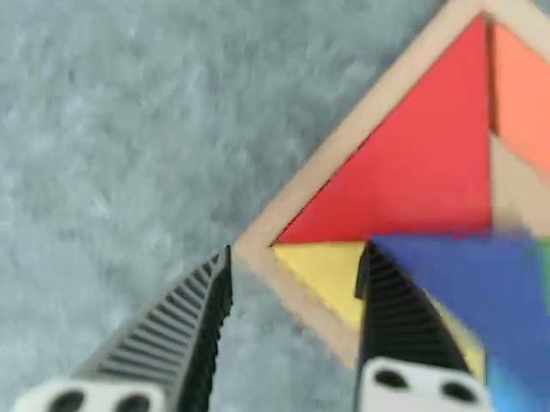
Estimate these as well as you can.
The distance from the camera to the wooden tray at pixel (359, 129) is 13cm.
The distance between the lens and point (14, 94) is 16cm.
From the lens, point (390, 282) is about 10cm away.
